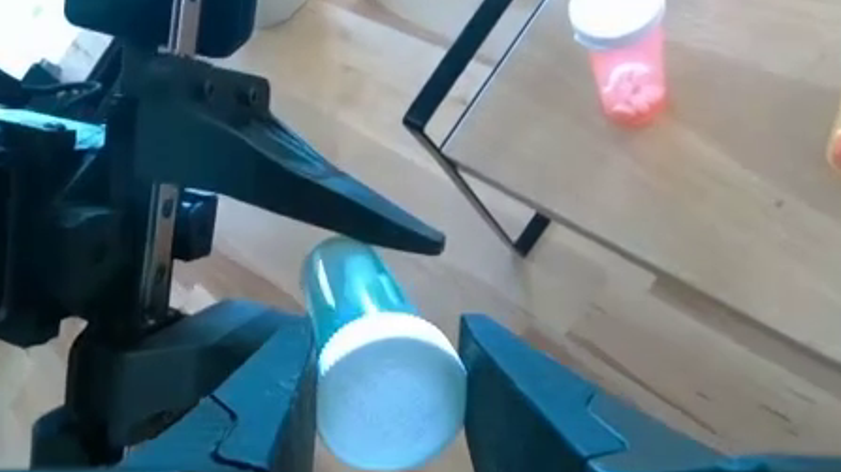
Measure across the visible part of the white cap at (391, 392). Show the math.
Real size ≈ 2.5 cm
Edge pixels: (391, 313), (391, 469)
Apparent size = 469 - 313 = 156 px
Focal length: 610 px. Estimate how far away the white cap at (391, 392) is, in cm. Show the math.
Depth = focal length · real size / apparent size = 610 · 2.5 / 156 = 9.8 cm
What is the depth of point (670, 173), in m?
0.22
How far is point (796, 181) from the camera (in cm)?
19.9
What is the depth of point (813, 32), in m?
0.21
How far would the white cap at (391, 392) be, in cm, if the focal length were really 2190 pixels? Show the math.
Depth = focal length · real size / apparent size = 2190 · 2.5 / 156 = 35.1 cm
